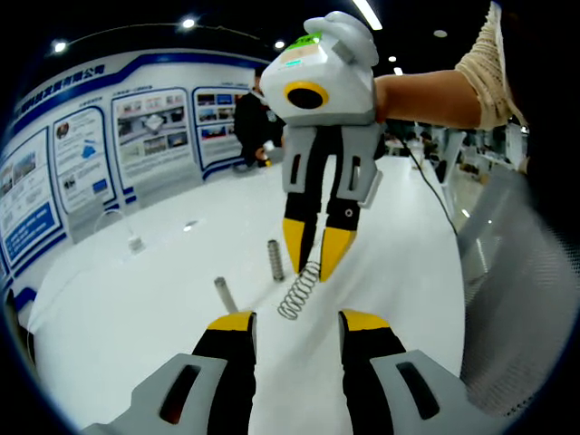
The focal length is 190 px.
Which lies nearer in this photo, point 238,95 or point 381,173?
point 381,173

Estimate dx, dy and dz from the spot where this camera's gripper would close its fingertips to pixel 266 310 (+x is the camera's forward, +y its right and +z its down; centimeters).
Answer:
(8.6, -3.3, 4.2)

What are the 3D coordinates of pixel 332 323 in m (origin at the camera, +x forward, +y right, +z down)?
(0.177, 0.040, 0.104)

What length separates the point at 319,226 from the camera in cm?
38.7

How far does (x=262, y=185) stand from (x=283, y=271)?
23.96 inches

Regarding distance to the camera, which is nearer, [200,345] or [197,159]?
[200,345]

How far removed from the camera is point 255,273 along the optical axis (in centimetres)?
26.8

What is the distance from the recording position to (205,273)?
0.274 metres

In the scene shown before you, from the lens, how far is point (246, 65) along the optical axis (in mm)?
2146

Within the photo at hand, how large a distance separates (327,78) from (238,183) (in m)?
0.887

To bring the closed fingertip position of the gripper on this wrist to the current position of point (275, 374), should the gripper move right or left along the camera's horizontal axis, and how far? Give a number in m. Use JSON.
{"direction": "left", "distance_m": 0.018}

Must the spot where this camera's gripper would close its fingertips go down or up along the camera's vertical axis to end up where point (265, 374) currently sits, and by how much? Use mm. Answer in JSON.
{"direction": "down", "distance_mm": 76}

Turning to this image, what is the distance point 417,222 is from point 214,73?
9.138 ft

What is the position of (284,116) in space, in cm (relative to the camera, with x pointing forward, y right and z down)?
(13.5, -0.7, -8.3)

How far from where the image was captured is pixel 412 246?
0.909ft

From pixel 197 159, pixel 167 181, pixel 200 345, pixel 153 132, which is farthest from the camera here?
pixel 197 159

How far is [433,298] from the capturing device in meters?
0.172

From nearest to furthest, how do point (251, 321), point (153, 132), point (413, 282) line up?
point (251, 321), point (413, 282), point (153, 132)

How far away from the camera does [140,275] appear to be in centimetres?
27.0

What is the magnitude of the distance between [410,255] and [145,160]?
226.9 cm

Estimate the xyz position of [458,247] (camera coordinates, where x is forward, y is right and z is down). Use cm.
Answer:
(24.5, 29.1, 4.5)

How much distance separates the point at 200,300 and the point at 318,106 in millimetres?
252

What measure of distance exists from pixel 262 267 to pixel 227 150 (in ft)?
8.113

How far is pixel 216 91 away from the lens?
195.5 cm

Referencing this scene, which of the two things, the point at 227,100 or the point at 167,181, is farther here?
the point at 227,100

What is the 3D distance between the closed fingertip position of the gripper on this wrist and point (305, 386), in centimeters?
7.8

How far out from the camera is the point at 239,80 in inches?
84.90
